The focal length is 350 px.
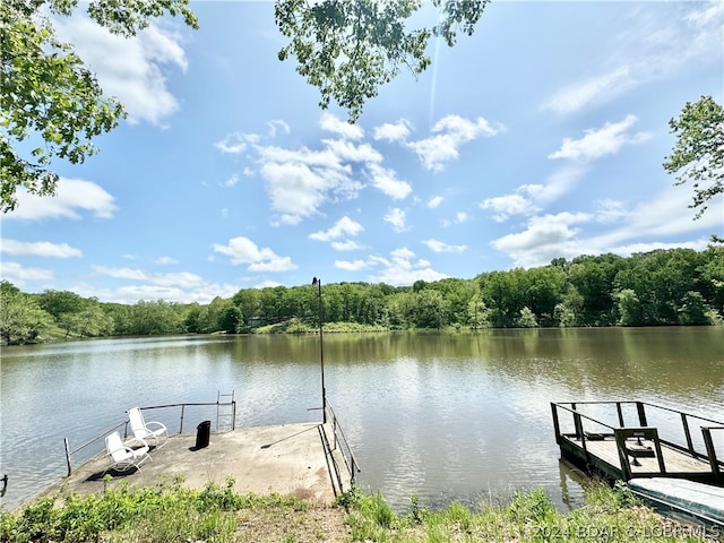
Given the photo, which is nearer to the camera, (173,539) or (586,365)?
(173,539)

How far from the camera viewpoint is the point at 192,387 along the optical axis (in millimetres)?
23781

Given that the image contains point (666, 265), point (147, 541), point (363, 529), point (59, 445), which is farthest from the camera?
point (666, 265)

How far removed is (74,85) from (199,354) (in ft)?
138

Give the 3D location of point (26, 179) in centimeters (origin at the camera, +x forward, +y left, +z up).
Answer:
(527, 510, 140)

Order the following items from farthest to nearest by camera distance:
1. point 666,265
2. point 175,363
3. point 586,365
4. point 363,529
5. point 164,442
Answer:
point 666,265 → point 175,363 → point 586,365 → point 164,442 → point 363,529

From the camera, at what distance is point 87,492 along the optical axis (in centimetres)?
777

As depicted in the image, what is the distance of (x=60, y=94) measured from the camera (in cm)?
439

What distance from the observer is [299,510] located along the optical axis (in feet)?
20.6

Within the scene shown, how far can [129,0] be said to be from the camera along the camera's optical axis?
18.6 ft

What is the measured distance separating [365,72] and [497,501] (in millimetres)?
9786

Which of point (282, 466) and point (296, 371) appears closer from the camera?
point (282, 466)

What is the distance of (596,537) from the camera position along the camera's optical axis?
4.62m

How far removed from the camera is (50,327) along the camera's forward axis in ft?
259

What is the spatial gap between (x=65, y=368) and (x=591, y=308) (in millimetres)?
90518

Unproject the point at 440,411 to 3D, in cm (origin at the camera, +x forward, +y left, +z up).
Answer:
(1631, -369, -657)

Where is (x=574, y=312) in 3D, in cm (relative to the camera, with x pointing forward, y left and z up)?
(7462, -4560, -888)

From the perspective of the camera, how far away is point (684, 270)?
64.1 metres

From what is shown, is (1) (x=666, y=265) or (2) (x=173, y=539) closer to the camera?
(2) (x=173, y=539)

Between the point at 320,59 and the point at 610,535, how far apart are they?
820cm

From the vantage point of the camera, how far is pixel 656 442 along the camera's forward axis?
7.30 meters

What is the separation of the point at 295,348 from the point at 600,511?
42.7 meters

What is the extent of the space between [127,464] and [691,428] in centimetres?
1841
